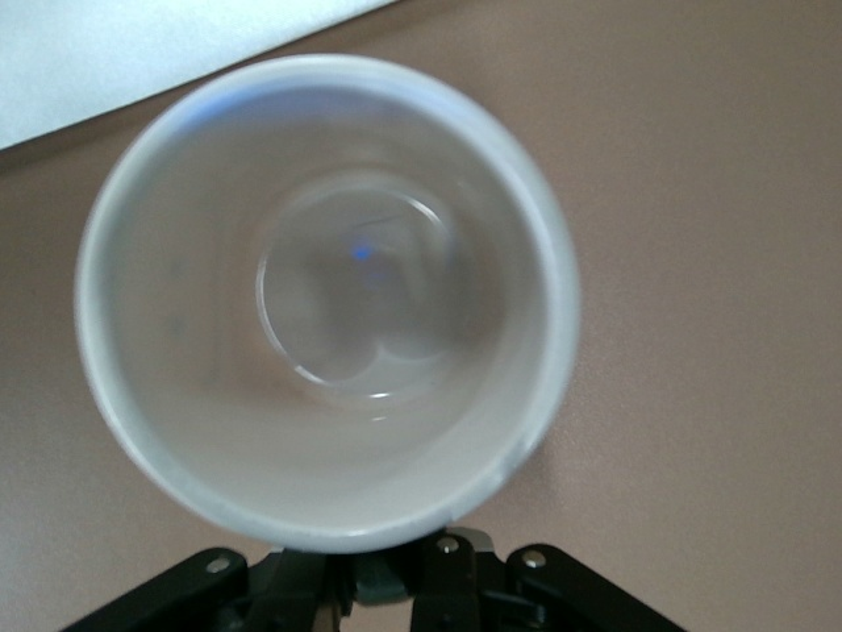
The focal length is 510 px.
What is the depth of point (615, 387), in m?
0.181
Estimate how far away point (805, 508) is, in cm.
18.0
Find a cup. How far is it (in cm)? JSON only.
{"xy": [329, 290], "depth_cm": 17.9}
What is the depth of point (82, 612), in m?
0.202
